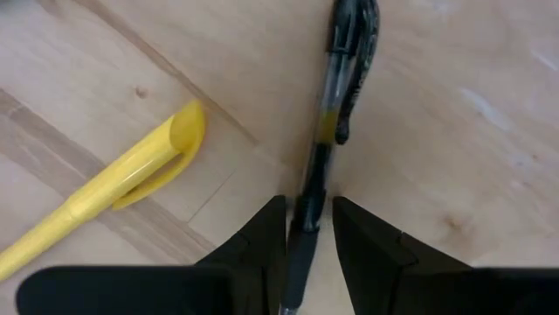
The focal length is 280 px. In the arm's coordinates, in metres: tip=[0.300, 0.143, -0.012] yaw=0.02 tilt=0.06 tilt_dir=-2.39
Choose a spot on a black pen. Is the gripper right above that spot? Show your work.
Black pen: at (327, 139)
Going straight down, the gripper lands at: (308, 206)
Error right in the picture ~ 0.006 m
Error up in the picture ~ 0.029 m
Picture right, in the arm's axes = (cos(yaw), sin(yaw)) = (cos(0.02), sin(0.02)) = (1.000, 0.020)
Picture up, in the arm's axes = (-sin(yaw), cos(yaw)) = (-0.020, 1.000)
Move = error right * picture right + error up * picture up = 0.006 * (1.000, 0.020) + 0.029 * (-0.020, 1.000) = (0.005, 0.029) m
Goal = tip + move = (0.300, 0.143) + (0.005, 0.029) = (0.305, 0.172) m
Length of the move = sqrt(0.005**2 + 0.029**2) = 0.029 m
Lined up (within 0.02 m)? 0.029 >= 0.02, so no
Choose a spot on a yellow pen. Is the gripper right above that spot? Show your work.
Yellow pen: at (104, 197)
Going straight down, the gripper lands at: (308, 206)
Error right in the picture ~ -0.072 m
Error up in the picture ~ 0.008 m
Picture right, in the arm's axes = (cos(yaw), sin(yaw)) = (cos(0.02), sin(0.02)) = (1.000, 0.020)
Picture up, in the arm's axes = (-sin(yaw), cos(yaw)) = (-0.020, 1.000)
Move = error right * picture right + error up * picture up = -0.072 * (1.000, 0.020) + 0.008 * (-0.020, 1.000) = (-0.072, 0.007) m
Goal = tip + move = (0.300, 0.143) + (-0.072, 0.007) = (0.228, 0.150) m
Length of the move = sqrt((-0.072)**2 + 0.007**2) = 0.072 m
Lined up (within 0.02 m)? 0.072 >= 0.02, so no
